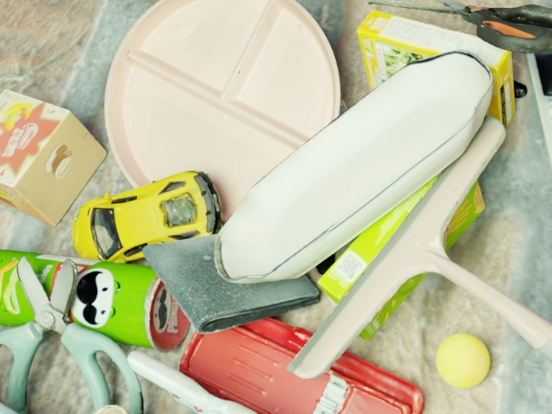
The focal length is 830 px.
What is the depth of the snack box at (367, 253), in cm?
66.5
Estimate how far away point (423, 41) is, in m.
0.732
